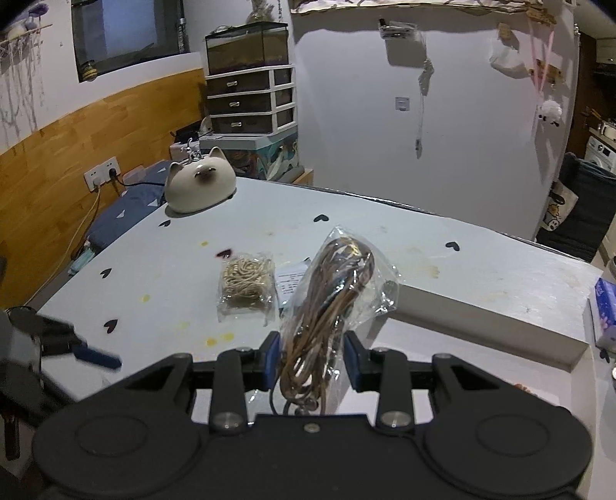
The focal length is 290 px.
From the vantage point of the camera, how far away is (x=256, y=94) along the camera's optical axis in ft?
3.133

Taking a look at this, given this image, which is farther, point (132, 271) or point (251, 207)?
point (251, 207)

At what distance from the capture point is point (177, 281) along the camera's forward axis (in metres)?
0.444

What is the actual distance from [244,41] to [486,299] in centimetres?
116.6

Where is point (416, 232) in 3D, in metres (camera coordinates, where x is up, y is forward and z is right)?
(0.063, 0.508, 0.192)

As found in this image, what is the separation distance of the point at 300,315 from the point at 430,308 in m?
0.243

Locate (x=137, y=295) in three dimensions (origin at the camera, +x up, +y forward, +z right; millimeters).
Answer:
(-48, 422, -300)

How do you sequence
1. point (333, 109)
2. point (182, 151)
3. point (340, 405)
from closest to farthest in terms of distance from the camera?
point (340, 405)
point (333, 109)
point (182, 151)

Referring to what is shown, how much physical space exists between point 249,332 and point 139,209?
2.581 ft

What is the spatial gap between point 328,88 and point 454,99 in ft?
1.689

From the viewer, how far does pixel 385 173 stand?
3.814 ft

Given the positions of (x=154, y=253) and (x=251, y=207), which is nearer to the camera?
(x=154, y=253)

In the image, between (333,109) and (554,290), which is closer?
(554,290)

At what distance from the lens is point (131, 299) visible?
0.414 meters

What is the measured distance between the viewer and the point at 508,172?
0.885 m

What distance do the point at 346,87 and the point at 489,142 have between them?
60.7cm

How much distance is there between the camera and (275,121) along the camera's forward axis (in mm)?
1042

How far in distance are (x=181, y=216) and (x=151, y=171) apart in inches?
24.87

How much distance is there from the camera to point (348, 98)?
102.8 cm

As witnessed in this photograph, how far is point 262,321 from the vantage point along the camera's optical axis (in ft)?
1.231

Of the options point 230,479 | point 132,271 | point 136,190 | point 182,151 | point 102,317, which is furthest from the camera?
point 182,151

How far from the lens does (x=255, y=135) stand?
1051 millimetres

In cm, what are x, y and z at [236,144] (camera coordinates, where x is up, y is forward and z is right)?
(49.4, 104.8, -30.9)
